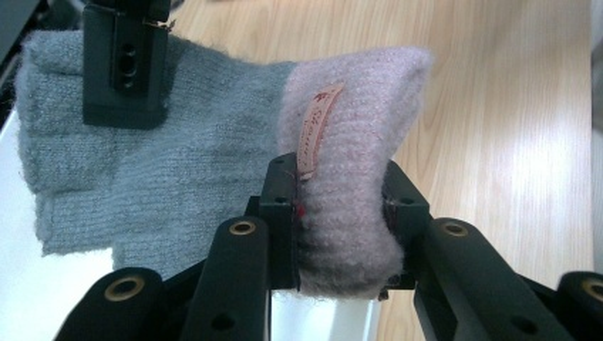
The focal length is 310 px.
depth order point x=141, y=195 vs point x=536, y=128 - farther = point x=536, y=128
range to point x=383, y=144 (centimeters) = 9.0
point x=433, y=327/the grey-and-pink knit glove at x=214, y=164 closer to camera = point x=433, y=327
